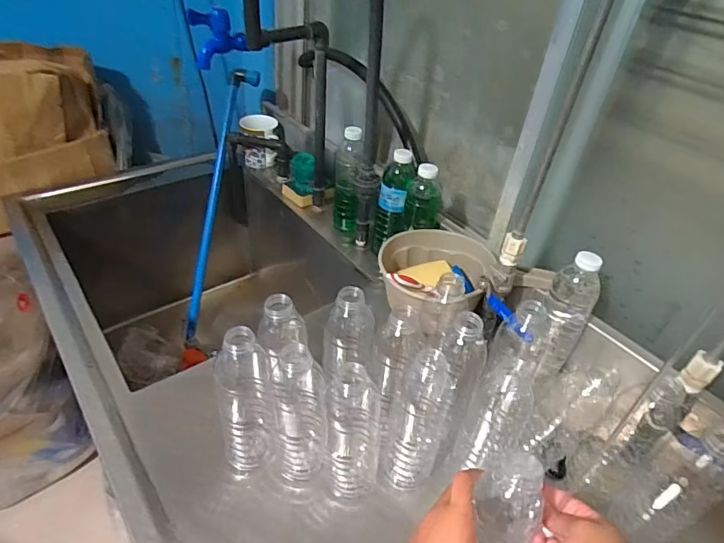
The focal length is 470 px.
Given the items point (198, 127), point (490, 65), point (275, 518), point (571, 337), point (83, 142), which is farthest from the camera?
point (198, 127)

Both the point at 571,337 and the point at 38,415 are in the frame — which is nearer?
the point at 571,337

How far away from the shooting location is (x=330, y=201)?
1.016 metres

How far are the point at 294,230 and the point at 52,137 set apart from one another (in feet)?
1.736

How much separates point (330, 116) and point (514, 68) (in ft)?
1.192

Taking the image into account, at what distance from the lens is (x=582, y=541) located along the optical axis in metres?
0.369

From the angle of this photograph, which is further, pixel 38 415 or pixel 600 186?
pixel 38 415

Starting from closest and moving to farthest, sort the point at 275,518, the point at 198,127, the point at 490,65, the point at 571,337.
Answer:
the point at 275,518 → the point at 571,337 → the point at 490,65 → the point at 198,127

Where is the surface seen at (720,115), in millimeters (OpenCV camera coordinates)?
(555, -242, 731)

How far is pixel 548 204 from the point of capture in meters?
0.765

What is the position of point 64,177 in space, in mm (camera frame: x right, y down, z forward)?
(-642, -203, 1018)

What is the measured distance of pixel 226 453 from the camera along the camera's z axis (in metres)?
0.571

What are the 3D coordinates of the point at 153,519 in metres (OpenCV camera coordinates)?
(-0.225, 0.268, 0.509)

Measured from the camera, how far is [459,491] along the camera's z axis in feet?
1.332

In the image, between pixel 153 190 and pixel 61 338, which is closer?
pixel 61 338

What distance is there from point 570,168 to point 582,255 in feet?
0.590

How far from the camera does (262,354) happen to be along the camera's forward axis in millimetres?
507

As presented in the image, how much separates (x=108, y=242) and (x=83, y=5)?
508mm

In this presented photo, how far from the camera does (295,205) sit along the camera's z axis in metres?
1.020

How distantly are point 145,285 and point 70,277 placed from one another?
29.7cm

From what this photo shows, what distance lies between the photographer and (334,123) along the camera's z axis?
3.181ft

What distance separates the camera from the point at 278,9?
1.141m

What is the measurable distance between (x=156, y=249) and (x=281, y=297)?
0.723 metres
